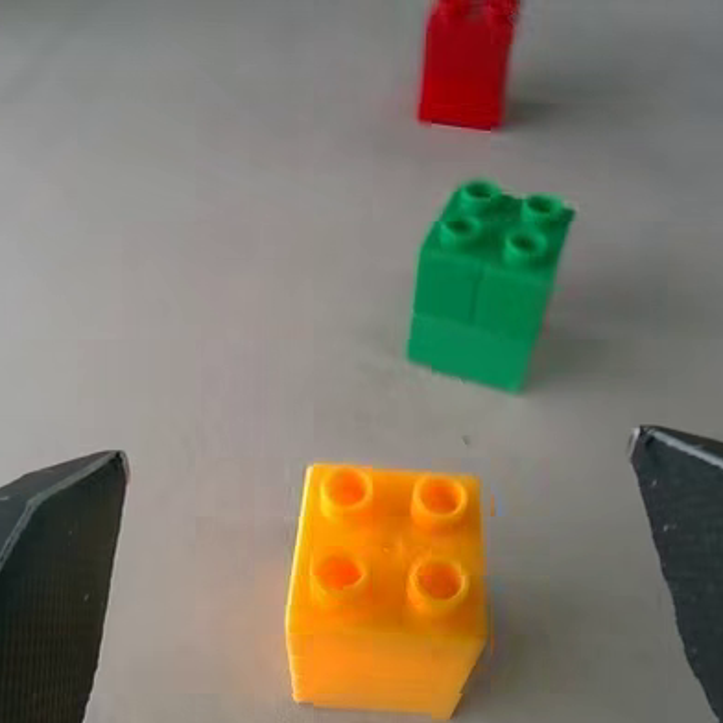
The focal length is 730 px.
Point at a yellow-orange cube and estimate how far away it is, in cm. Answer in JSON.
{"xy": [386, 587], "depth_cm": 11.3}
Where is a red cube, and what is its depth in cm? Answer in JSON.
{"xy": [465, 56], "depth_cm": 25.3}
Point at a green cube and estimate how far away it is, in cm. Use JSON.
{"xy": [489, 286], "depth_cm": 16.8}
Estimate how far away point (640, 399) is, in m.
0.18
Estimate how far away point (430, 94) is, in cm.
26.2
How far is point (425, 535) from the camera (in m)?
0.12
